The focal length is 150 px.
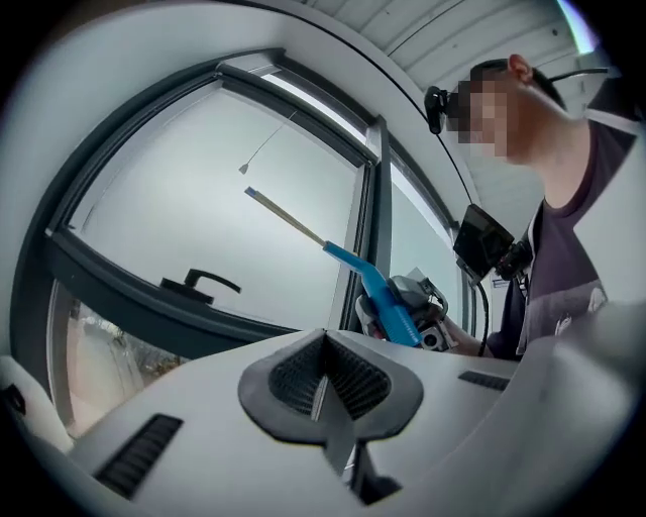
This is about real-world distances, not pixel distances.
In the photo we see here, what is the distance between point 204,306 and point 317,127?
719 mm

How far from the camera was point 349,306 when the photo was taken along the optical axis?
0.424m

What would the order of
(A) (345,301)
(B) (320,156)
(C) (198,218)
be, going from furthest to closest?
(B) (320,156)
(A) (345,301)
(C) (198,218)

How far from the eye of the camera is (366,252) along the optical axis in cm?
48.3

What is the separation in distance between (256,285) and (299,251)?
0.157 meters

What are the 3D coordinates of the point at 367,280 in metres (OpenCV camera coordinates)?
(0.058, 0.031, 0.196)

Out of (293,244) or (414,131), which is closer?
(293,244)

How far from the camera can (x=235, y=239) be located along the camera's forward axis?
1.175 feet

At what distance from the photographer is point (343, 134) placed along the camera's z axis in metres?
0.546

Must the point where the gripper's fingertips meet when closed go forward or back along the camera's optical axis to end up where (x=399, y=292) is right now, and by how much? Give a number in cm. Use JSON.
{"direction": "forward", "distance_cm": 4.9}

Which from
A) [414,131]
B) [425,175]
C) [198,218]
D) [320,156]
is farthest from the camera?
[425,175]

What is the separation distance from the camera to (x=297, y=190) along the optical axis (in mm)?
495

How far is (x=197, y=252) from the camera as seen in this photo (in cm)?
29.9

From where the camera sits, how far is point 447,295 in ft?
3.624

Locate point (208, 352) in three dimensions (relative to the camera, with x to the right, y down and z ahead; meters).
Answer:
(-0.228, 0.189, 0.226)

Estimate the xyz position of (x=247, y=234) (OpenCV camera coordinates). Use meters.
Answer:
(-0.205, -0.060, 0.379)

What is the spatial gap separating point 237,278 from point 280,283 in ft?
0.366

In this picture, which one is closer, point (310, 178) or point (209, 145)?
point (209, 145)

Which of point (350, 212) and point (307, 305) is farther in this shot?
point (350, 212)

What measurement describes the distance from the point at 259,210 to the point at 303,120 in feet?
1.591

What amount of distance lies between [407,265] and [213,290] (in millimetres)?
813

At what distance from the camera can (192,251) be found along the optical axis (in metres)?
0.293

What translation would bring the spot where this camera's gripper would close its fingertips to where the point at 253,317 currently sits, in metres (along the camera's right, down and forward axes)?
(-0.179, 0.093, 0.225)

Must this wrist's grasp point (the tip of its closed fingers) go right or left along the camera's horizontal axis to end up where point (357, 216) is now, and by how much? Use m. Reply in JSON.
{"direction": "right", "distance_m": 0.117}

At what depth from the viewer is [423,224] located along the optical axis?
1.014 metres

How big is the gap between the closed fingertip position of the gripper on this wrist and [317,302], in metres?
0.351

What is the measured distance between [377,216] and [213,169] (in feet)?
1.821
